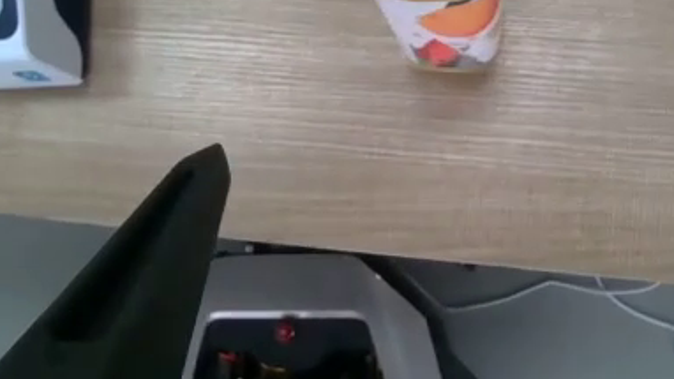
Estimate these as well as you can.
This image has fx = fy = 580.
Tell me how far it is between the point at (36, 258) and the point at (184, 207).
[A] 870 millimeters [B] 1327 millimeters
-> B
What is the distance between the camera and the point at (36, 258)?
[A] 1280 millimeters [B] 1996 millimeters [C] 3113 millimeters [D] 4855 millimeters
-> A
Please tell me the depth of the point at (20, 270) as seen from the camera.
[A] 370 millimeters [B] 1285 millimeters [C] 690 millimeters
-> B
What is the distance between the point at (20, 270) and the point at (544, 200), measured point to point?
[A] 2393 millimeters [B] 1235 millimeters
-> B
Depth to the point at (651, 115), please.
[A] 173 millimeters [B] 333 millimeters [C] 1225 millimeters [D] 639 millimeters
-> B
